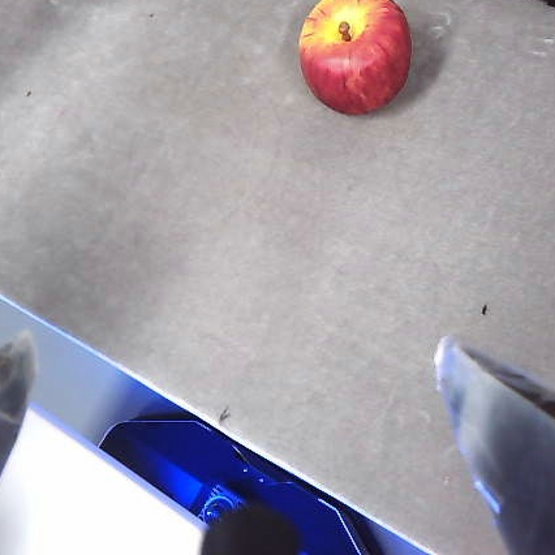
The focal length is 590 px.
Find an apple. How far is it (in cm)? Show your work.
Position in the image: (355, 50)
Edges: (298, 50), (412, 50)
Span in pixels = 412 - 298 = 114 px
Real span: about 6.8 cm
Distance = focal length * real span / span in pixels = 590 * 6.8 / 114 = 35.2 cm
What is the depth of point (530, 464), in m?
0.101
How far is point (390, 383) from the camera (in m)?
0.335
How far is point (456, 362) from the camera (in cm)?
12.5
